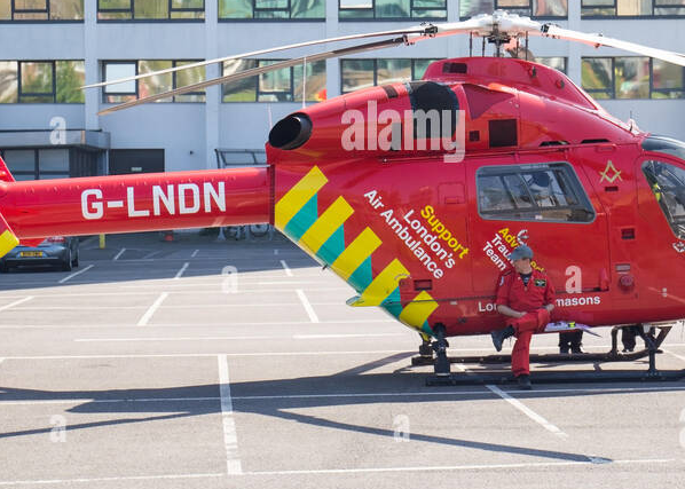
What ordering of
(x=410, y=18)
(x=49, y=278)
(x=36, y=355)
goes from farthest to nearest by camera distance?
(x=410, y=18), (x=49, y=278), (x=36, y=355)

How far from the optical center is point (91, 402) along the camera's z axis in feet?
48.4

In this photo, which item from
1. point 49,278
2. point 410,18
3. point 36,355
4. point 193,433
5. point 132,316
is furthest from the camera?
point 410,18

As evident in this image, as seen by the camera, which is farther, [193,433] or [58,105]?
[58,105]

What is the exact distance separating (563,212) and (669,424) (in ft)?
12.6

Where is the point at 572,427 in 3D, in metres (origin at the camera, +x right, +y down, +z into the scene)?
(2.46, 1.96, 12.71)

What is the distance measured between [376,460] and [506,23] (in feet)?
20.7

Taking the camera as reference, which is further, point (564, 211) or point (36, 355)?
point (36, 355)

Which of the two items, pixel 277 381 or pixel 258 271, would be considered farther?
pixel 258 271

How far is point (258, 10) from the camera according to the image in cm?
4702

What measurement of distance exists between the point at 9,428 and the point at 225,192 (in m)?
4.26

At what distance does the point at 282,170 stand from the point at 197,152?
108 feet

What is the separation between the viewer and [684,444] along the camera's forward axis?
1173 cm

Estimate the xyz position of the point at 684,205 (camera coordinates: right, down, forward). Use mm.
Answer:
(4579, -520, 15693)

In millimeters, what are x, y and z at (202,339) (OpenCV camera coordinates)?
(-2310, 1562, 19919)

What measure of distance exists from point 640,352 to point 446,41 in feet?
96.8

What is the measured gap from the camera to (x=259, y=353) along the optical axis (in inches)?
721

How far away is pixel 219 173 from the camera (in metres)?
16.1

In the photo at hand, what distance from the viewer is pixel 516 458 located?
11381 millimetres

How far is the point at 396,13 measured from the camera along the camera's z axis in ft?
153

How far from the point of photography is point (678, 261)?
15.7 m

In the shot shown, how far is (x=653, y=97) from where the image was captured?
1829 inches

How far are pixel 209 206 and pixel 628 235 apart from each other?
220 inches
